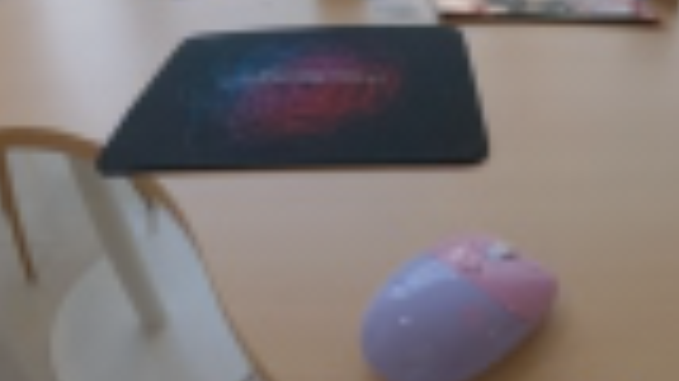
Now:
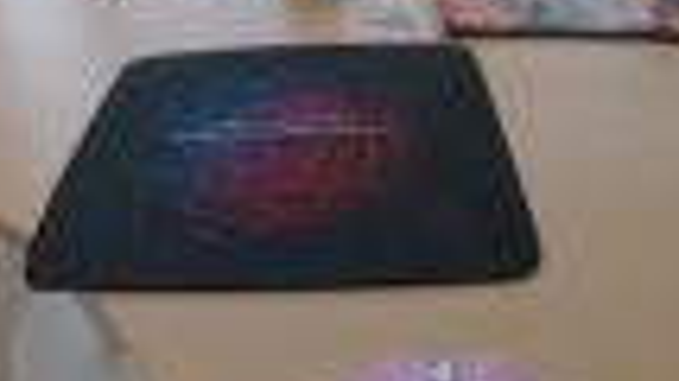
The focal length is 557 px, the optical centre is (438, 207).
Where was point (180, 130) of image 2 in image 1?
[226, 78]
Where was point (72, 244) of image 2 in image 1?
[140, 144]
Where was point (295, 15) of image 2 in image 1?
[322, 8]
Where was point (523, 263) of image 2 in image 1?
[474, 154]
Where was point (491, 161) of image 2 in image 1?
[462, 98]
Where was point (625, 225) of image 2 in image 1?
[563, 139]
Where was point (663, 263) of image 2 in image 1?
[591, 164]
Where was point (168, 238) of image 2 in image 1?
[212, 140]
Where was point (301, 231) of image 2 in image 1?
[311, 135]
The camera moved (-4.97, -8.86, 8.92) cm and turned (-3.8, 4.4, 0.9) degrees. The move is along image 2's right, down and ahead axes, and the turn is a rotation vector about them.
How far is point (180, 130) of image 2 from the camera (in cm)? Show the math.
Same point in image 1: (226, 78)
Lens distortion: too large to triangulate
Estimated depth ≈ 34.8 cm
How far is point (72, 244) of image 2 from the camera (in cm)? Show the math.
Same point in image 1: (140, 144)
Lens distortion: too large to triangulate
Estimated depth ≈ 26.7 cm
